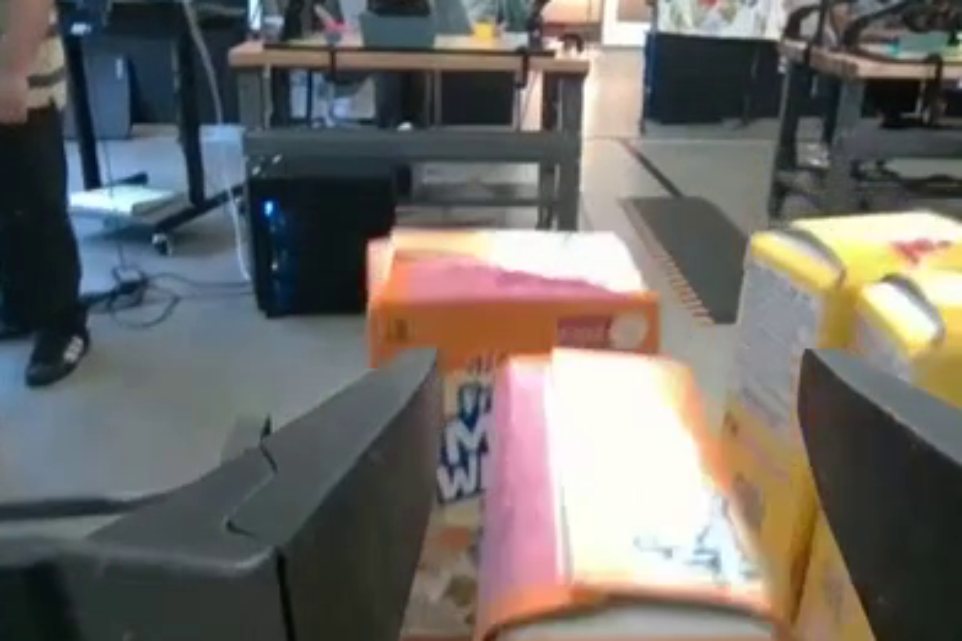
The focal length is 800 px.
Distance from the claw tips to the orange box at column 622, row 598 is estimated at 2.8 centimeters.
